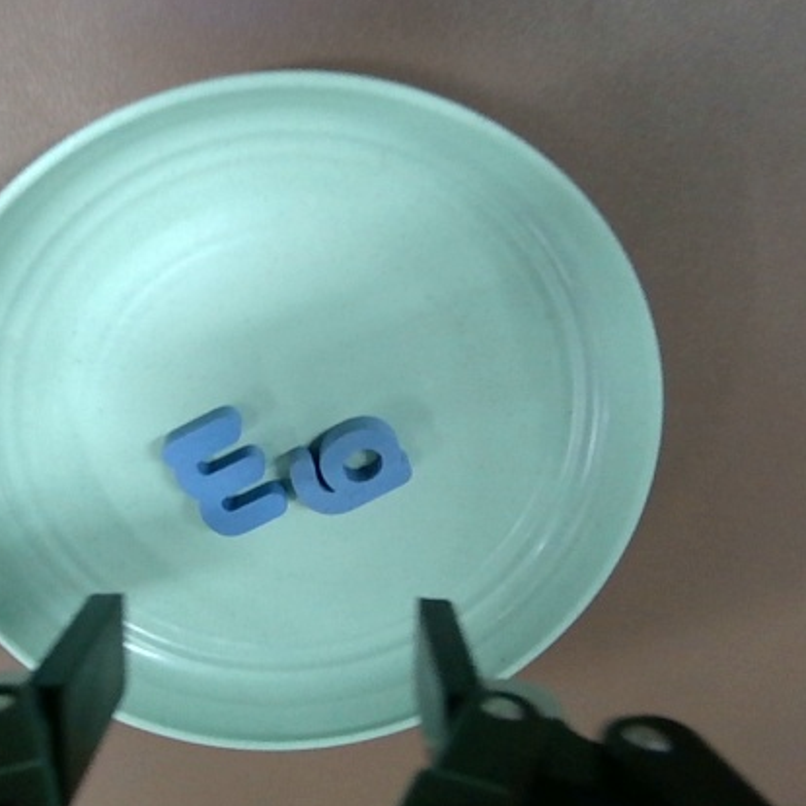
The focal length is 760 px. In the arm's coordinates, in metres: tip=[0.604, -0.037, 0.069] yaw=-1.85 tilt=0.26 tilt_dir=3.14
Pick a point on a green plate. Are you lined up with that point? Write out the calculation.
Green plate: at (304, 250)
Spot straight below the gripper: (266, 510)
Error right in the picture ≈ 0.014 m
Error up in the picture ≈ 0.077 m
Picture right, in the arm's axes = (cos(yaw), sin(yaw)) = (cos(-1.85), sin(-1.85)) = (-0.276, -0.961)
Picture up, in the arm's axes = (-sin(yaw), cos(yaw)) = (0.961, -0.276)
Move = error right × picture right + error up × picture up = 0.014 × (-0.276, -0.961) + 0.077 × (0.961, -0.276) = (0.070, -0.035) m
Target = tip + move = (0.604, -0.037) + (0.070, -0.035) = (0.674, -0.072) m
Length of the move = √(0.070² + (-0.035)²) = 0.078 m
Lined up (within 0.02 m)? 0.078 ≥ 0.02, so no
